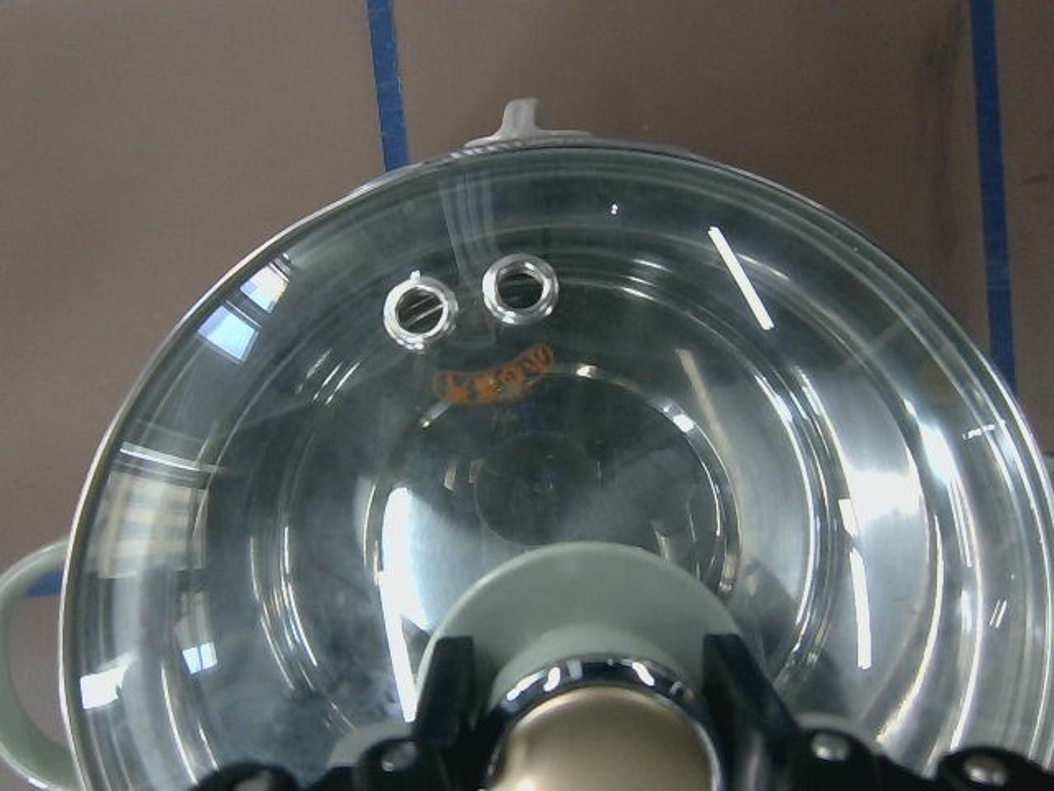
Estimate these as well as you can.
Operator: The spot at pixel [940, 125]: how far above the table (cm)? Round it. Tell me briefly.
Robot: Its height is 0 cm.
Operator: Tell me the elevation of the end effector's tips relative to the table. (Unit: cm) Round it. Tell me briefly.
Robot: I'd estimate 16 cm.
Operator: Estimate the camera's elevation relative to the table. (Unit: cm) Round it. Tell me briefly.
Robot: The camera is at 31 cm.
